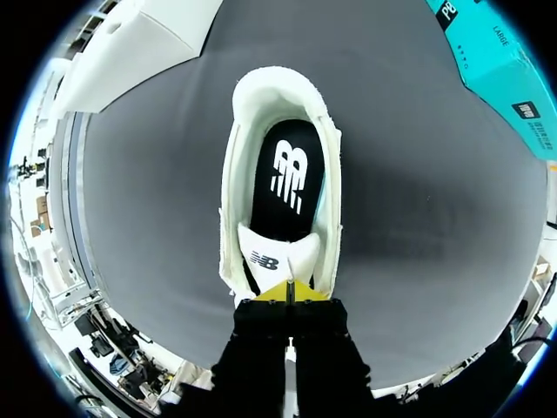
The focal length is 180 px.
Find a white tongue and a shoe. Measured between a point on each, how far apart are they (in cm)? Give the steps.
White tongue: at (275, 261), depth ~ 10.0 cm
Shoe: at (281, 226), depth ~ 16.5 cm
Offset across the image ~ 1.5 cm
Depth offset = 16.5 - 10.0 = 6.5 cm
Total distance = sqrt(offset across the image**2 + depth offset**2) = sqrt(1.5**2 + 6.5**2) = 6.7 cm
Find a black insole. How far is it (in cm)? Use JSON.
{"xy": [291, 165], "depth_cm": 14.8}
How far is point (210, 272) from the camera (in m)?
0.23
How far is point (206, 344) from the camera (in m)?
0.28
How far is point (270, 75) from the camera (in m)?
0.07
